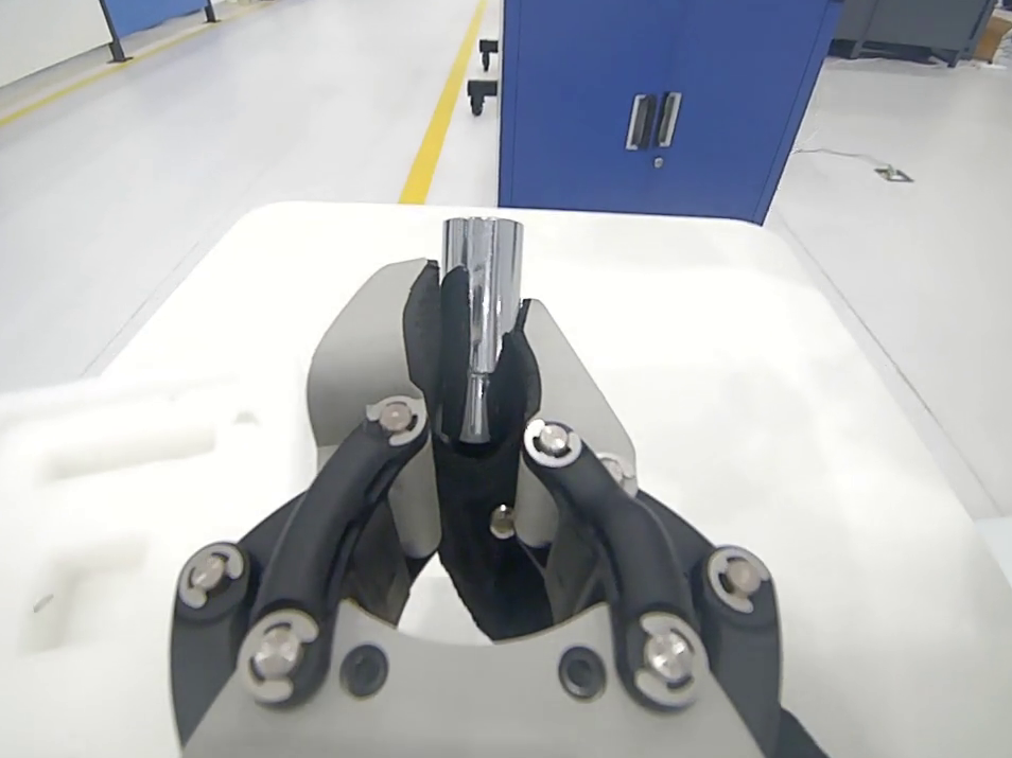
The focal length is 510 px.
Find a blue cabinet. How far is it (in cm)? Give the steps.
Position in the image: (670, 86)
Edges: (503, 71), (811, 90)
Size in the image = √((811 − 503)² + (90 − 71)²) = 309 px
True size ≈ 62.1 cm
Distance from the camera = focal length × true size / size in the image = 510 × 62.1 / 309 = 102.5 cm
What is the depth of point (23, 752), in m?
0.18
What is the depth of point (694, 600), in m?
0.07
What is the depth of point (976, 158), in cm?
233.2
